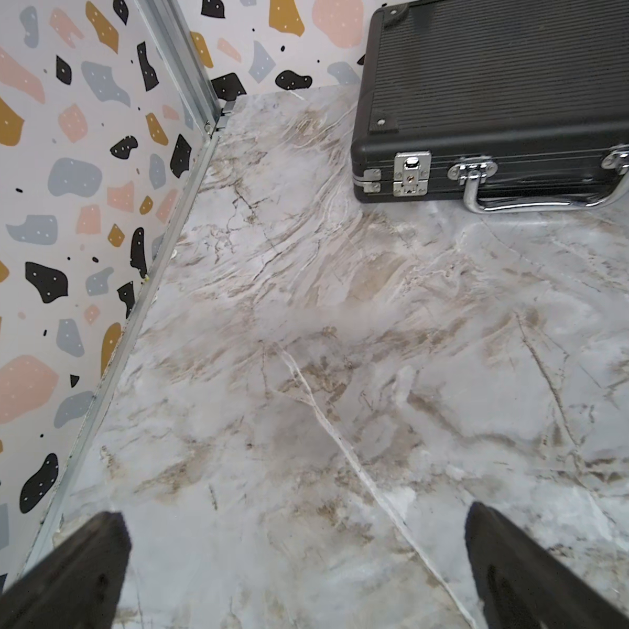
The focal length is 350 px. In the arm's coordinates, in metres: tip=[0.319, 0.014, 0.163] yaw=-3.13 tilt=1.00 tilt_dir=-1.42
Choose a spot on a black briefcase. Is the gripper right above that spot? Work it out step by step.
Black briefcase: at (528, 106)
Spot straight below the gripper: (348, 536)
Gap right in the picture ≈ 0.160 m
Gap up in the picture ≈ 0.263 m
Picture right, in the arm's axes = (cos(yaw), sin(yaw)) = (cos(-3.13), sin(-3.13)) = (-1.000, -0.012)
Picture up, in the arm's axes = (-sin(yaw), cos(yaw)) = (0.012, -1.000)
Move = gap right × picture right + gap up × picture up = 0.160 × (-1.000, -0.012) + 0.263 × (0.012, -1.000) = (-0.157, -0.265) m
Target = tip + move = (0.319, 0.014) + (-0.157, -0.265) = (0.162, -0.251) m
Distance to move = √((-0.157)² + (-0.265)²) = 0.308 m
Lined up (within 0.02 m)? 0.308 ≥ 0.02, so no
